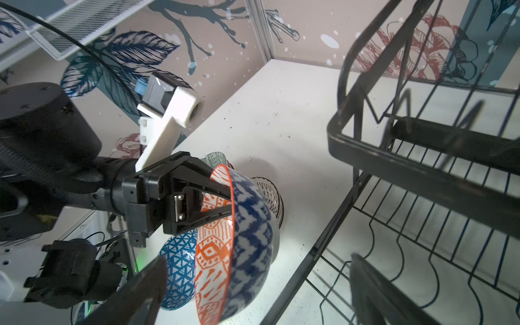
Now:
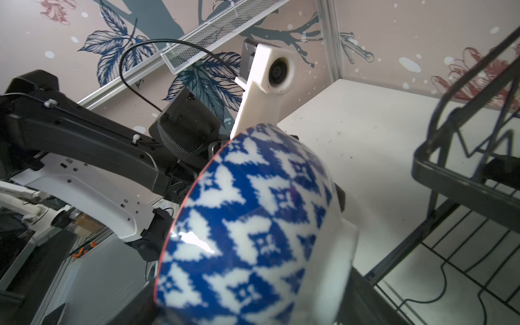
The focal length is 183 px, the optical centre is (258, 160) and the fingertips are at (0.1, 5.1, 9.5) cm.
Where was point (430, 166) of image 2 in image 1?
[342, 140]
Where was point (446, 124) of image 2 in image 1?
[354, 90]
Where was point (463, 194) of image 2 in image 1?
[375, 164]
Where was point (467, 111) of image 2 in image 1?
[372, 77]
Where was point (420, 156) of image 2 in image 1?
[332, 130]
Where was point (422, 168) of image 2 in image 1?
[336, 143]
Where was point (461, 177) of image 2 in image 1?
[371, 147]
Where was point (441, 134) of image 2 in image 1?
[349, 102]
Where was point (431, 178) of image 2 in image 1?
[346, 152]
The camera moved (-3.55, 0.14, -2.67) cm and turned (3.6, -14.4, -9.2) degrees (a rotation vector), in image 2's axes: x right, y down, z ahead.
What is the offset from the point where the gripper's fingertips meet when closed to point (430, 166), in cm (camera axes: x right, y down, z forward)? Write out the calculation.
In image 1: (342, 140)
Lens distortion: small
Corrected for the turn = (342, 140) rotated by (-3.6, 14.4, 9.2) degrees = (408, 169)
Shift in x = 408 − 430 = -22 px
Pixels from centre = 408 − 258 = 150 px
Depth = (focal length × move right − pixels from centre × move ahead) ÷ shift = (183 × (-3.55) − 150 × (-2.67)) ÷ (-22) = (-649.65 − (-400.5)) ÷ (-22) = -249.15 ÷ (-22) = 11.3 cm
Right of the camera = (x − centre x) × depth ÷ focal length = (430 − 258) × 11.3 ÷ 183 = 10.6 cm
Down from the camera = (y − centre y) × depth ÷ focal length = (166 − 160) × 11.3 ÷ 183 = 0.4 cm
From the fingertips = (right, down, depth) − fingertips = (10.6, 0.4, 11.3) − (0.1, 5.1, 9.5) = (10.5, -4.7, 1.8) cm
Would the fingertips close on that exact spot? no
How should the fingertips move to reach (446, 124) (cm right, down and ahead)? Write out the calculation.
In image 1: (354, 90)
Lens distortion: small, but non-square pixels can throw off triangulation
Estimated depth ≈ 12.5 cm
Right of the camera ≈ 12.9 cm
Down from the camera ≈ -2.3 cm
From the fingertips = (right, down, depth) − fingertips = (12.9, -2.3, 12.5) − (0.1, 5.1, 9.5) = (12.8, -7.4, 3.0) cm
Would the fingertips close on that exact spot? no
